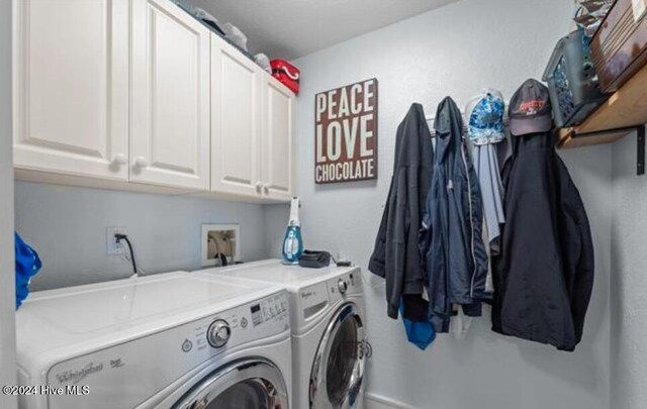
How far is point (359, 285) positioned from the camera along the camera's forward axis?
1.61 meters

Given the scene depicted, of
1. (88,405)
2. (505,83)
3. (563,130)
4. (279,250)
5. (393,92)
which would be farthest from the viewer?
(279,250)

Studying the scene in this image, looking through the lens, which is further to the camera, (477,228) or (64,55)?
(477,228)

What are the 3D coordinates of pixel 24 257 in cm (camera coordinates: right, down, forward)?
(-87, 15, 84)

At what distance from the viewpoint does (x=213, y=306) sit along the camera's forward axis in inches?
32.4

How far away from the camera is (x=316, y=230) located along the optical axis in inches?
75.6

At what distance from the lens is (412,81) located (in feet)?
5.40

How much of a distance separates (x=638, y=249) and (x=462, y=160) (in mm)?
665

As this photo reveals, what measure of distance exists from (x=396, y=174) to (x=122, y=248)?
1.33 metres

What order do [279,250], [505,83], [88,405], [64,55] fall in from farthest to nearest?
[279,250] → [505,83] → [64,55] → [88,405]

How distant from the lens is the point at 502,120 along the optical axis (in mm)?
1321

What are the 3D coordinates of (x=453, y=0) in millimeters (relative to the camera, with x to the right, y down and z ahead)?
(690, -1085, 1541)

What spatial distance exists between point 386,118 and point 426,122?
0.94 ft

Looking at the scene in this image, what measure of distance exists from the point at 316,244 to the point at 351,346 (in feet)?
2.14

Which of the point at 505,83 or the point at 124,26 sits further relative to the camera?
the point at 505,83

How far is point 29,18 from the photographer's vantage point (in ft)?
2.60

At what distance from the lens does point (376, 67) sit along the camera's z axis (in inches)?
69.1

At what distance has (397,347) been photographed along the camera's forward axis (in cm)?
164

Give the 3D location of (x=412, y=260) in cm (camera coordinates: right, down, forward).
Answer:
(41, 26, 134)

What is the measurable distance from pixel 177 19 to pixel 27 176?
2.62ft

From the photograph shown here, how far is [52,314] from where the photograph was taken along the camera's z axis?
772 millimetres

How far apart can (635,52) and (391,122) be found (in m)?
1.12

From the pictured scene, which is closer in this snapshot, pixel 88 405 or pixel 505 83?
pixel 88 405
